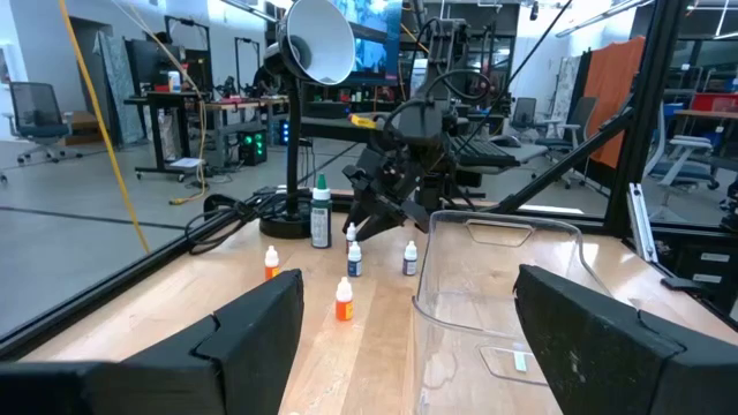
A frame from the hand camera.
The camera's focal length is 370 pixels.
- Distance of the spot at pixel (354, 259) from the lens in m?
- about 0.52 m
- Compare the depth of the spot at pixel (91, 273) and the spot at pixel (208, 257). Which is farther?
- the spot at pixel (91, 273)
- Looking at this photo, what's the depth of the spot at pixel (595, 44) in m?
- about 4.21 m
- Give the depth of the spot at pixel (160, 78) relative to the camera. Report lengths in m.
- about 4.25 m
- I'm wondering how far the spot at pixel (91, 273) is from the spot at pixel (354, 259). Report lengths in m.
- about 2.39 m
